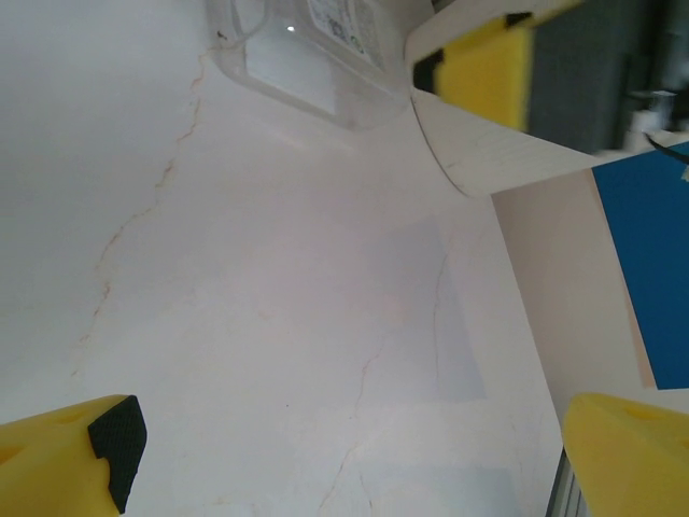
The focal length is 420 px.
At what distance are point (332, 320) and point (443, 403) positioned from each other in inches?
5.71

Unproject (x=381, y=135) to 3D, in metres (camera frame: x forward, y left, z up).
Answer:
(0.373, -0.032, 0.108)

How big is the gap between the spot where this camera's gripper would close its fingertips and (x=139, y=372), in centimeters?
10.2

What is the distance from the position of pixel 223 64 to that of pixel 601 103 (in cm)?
18.9

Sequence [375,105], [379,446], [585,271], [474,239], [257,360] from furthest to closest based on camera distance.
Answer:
1. [585,271]
2. [474,239]
3. [375,105]
4. [379,446]
5. [257,360]

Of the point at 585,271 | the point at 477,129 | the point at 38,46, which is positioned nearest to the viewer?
the point at 38,46

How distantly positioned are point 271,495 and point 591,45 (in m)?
0.22

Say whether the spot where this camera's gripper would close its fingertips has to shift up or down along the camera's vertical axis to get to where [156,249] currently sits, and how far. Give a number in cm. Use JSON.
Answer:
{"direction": "up", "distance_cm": 3.8}

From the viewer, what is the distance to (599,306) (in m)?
0.61

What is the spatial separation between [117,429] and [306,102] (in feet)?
0.82

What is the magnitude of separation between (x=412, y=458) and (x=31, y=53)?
29.9cm

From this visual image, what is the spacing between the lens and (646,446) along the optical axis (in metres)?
0.07

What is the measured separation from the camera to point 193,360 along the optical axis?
177mm

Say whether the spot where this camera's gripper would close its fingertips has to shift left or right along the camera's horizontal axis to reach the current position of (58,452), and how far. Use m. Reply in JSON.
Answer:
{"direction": "left", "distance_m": 0.049}

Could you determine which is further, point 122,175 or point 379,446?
point 379,446

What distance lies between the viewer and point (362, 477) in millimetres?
243

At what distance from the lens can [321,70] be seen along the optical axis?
318 mm

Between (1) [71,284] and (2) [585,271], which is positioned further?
(2) [585,271]

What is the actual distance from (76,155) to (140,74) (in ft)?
0.18

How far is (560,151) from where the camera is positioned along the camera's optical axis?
415 millimetres

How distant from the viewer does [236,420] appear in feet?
0.61

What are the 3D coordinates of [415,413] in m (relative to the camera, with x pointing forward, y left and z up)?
(0.305, -0.051, -0.112)

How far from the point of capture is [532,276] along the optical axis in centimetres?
65.4

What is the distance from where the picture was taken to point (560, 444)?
0.58 metres

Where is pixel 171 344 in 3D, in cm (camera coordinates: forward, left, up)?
(17.1, 7.0, -3.5)

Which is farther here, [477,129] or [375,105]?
[477,129]

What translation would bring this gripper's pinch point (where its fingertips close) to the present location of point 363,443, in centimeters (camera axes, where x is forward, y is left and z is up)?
(15.7, -0.9, -7.5)
